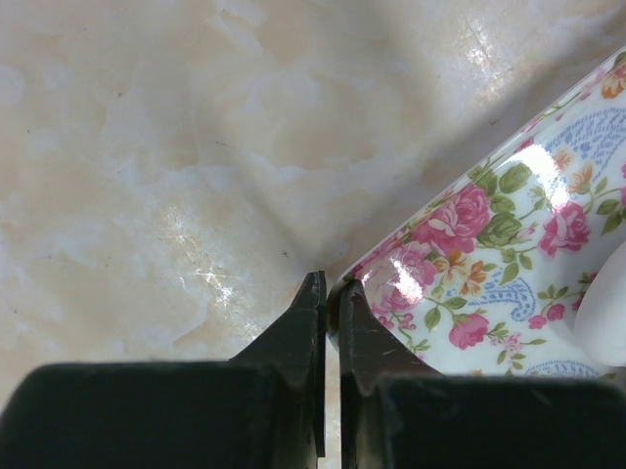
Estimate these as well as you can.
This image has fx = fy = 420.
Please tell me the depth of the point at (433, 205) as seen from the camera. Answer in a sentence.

It's about 5.5 inches away.

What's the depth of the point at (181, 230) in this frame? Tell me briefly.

Around 5.8 inches.

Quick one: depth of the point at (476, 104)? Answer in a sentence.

It's 5.1 inches away.

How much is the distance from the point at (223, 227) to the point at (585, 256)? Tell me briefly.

Best guess: 5.0 inches.

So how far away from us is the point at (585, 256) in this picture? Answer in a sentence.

I'd say 5.7 inches.

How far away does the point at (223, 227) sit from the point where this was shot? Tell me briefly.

About 5.7 inches.

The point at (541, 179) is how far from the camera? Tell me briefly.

Roughly 5.3 inches from the viewpoint.

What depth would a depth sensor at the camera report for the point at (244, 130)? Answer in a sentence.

The depth is 5.3 inches.

